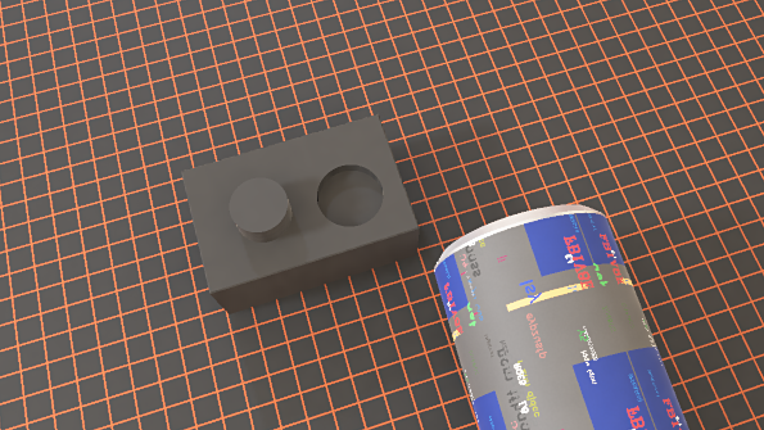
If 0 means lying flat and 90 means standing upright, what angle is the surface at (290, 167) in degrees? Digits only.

0

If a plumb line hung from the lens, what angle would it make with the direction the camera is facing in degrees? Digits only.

19

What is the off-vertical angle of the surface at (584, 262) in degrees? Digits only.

70

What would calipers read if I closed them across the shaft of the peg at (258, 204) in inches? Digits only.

0.8

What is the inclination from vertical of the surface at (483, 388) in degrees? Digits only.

24

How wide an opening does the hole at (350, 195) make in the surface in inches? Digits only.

1.0

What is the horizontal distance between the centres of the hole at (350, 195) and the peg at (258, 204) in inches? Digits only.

1.3

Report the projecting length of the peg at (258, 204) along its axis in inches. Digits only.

0.5

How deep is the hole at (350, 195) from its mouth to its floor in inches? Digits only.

0.2

